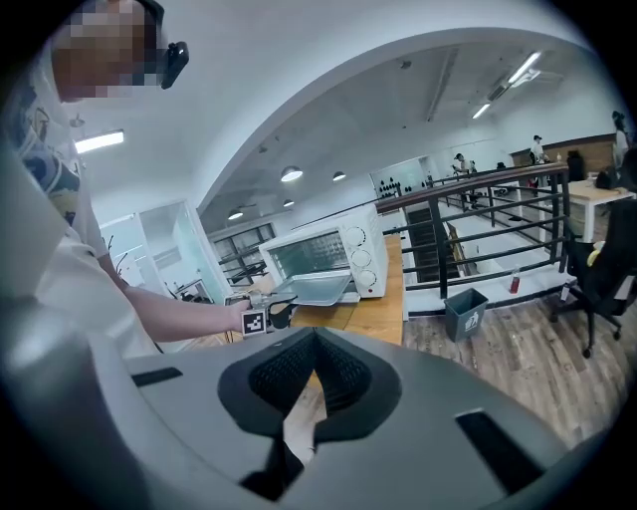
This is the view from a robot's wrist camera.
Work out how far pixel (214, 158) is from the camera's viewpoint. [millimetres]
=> Looks like 1804 mm.
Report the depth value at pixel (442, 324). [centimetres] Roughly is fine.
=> Depth: 93 cm.
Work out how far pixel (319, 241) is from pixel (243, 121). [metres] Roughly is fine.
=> 1.85 m or so.
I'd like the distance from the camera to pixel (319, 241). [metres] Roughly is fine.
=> Roughly 0.74 m.
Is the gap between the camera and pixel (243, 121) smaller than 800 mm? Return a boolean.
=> False
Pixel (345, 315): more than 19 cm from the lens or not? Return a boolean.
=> True
